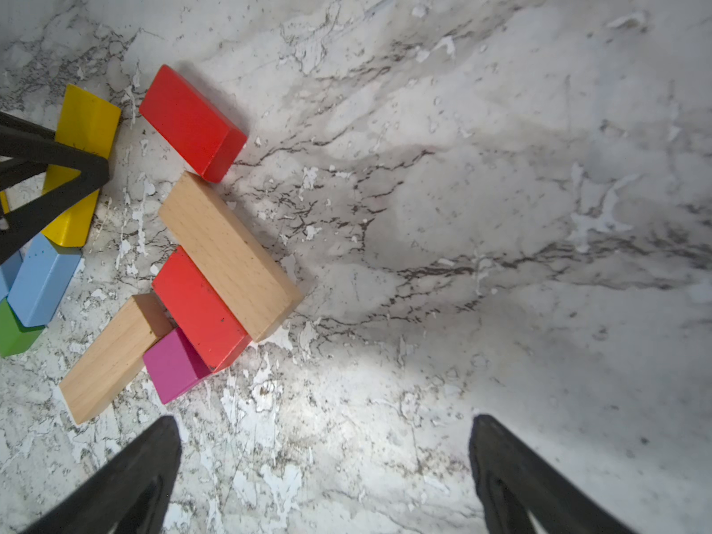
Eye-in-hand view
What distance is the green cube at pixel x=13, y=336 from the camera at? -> 21.4 cm
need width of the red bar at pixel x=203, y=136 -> 3.0 cm
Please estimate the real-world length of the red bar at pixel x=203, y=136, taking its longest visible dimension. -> 6.3 cm
